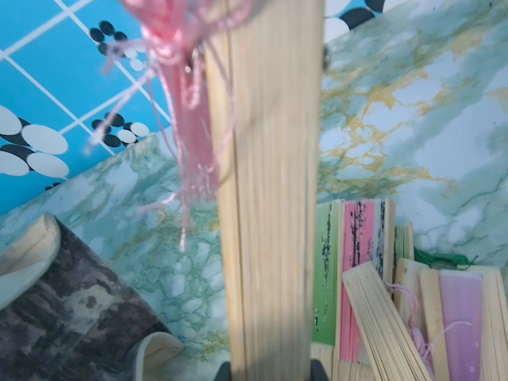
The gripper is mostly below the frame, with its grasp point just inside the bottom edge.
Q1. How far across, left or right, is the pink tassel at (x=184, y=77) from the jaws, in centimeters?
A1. left by 1.5

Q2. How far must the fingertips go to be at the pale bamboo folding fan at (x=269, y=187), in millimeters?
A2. 64

